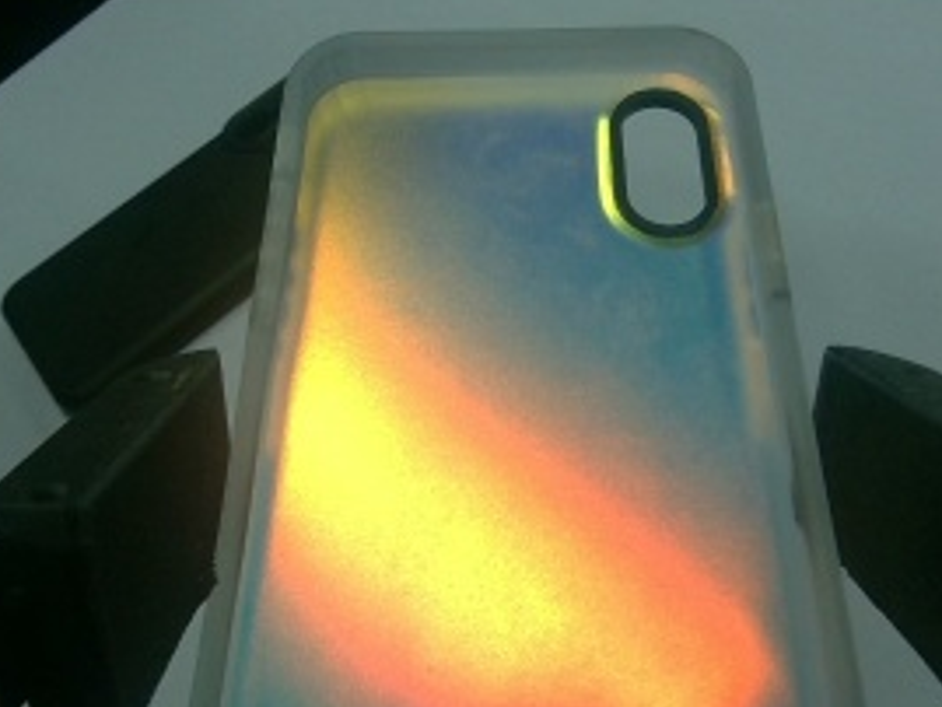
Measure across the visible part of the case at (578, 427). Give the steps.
Physical size ≈ 6.5 cm
Opposite edges: (236, 427), (807, 427)
Size in pixels = 807 - 236 = 571 px
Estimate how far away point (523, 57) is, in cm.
10.8
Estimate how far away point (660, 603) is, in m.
0.077
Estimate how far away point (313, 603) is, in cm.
8.0
